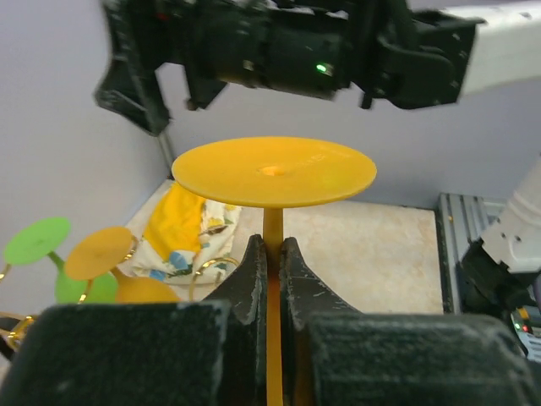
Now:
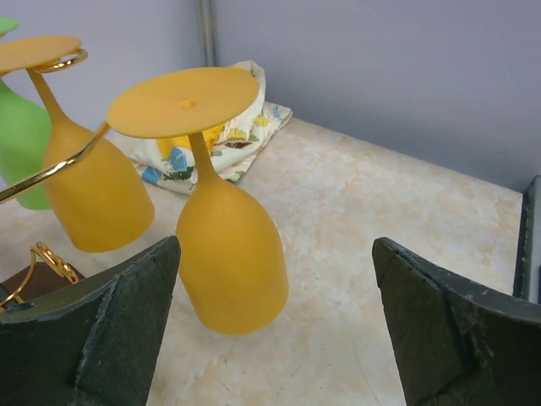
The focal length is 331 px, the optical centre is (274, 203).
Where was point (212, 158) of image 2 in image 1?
[203, 250]
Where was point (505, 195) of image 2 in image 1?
[422, 216]
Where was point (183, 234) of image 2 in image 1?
hidden
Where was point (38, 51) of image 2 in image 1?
[114, 253]
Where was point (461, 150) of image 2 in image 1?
[384, 186]
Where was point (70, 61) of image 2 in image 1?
[133, 251]
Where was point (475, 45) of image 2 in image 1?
[371, 117]
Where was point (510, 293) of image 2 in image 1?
[440, 293]
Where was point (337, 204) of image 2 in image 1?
[307, 258]
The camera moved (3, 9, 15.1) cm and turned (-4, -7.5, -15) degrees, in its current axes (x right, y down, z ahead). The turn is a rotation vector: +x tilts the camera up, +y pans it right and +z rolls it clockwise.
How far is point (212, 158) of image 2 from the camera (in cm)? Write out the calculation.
Same point in image 1: (203, 250)
Lens distortion: small
Without the rotation = (203, 250) rotated by (4, 7.5, 15) degrees = (241, 212)
Parallax in y = 212 - 158 = 54 px
Pixels from centre = 212 - 203 = 9 px
Depth = (focal length * move down - pixels from centre * move ahead) / parallax = (331 * 9 - 9 * 15.1) / 54 = (2979 - 135.9) / 54 = 2843.1 / 54 = 52.6 cm
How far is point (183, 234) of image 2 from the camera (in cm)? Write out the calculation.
Same point in image 1: hidden, so can't triangulate
Depth: about 20.7 cm
